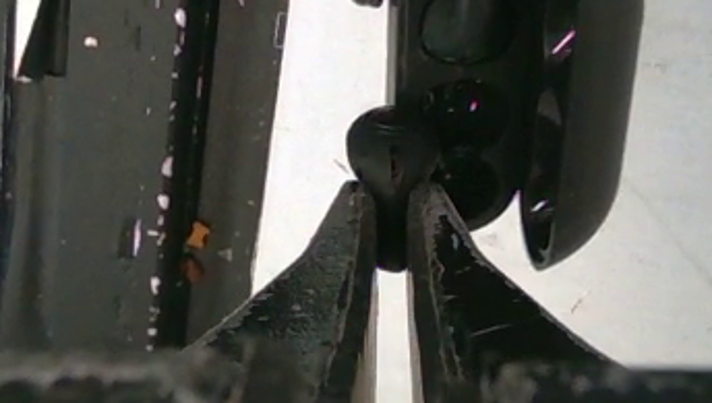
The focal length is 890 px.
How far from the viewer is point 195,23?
0.974ft

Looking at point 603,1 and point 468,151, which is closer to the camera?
point 603,1

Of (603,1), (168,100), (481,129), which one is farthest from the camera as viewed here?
(168,100)

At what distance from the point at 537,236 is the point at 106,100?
0.652 ft

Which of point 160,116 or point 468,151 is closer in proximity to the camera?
point 468,151

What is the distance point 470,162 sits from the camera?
15.8 cm

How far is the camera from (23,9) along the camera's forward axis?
29.9 cm

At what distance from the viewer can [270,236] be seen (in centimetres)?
32.2

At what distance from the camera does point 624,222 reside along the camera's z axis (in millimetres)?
299

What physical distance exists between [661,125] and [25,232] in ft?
0.744

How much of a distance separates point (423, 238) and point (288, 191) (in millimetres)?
200

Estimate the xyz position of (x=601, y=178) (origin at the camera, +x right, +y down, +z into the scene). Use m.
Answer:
(0.041, -0.004, 0.146)

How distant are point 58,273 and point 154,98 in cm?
8.0

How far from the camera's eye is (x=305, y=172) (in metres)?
0.311

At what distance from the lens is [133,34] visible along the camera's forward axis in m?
0.299

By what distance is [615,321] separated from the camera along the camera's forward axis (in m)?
0.314

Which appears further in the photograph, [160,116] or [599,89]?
[160,116]

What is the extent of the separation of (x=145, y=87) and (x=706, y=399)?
0.288 m

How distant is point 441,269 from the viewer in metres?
0.104

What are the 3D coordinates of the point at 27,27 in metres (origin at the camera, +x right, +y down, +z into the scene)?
(-0.111, -0.059, 0.301)

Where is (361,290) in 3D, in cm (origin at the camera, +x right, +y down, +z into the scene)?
(0.1, 1.0, 10.0)

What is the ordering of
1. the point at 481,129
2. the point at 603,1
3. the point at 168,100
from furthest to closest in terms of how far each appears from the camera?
1. the point at 168,100
2. the point at 481,129
3. the point at 603,1

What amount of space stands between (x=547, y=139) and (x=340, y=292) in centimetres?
6.0
